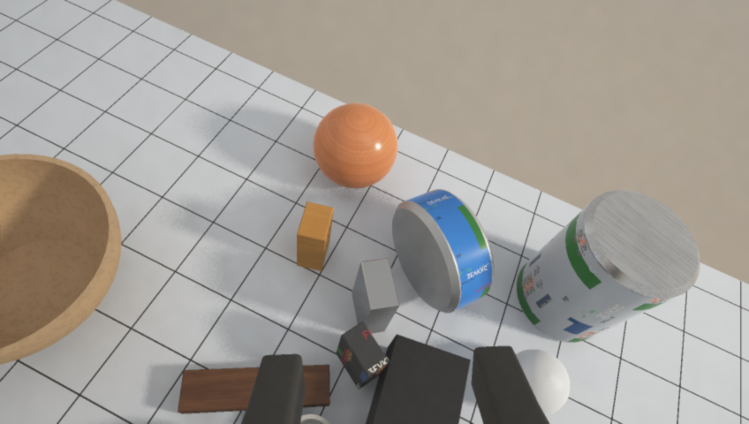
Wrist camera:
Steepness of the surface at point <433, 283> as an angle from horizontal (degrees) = 90 degrees
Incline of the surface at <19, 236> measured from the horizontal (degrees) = 47 degrees
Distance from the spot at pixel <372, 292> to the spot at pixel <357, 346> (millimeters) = 34 mm
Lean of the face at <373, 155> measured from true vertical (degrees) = 39 degrees
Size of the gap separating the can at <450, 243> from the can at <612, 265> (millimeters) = 40 mm
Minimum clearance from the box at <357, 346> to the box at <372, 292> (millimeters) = 5 mm
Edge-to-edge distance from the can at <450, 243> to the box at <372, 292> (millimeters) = 27 mm
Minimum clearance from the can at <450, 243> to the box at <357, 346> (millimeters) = 56 mm
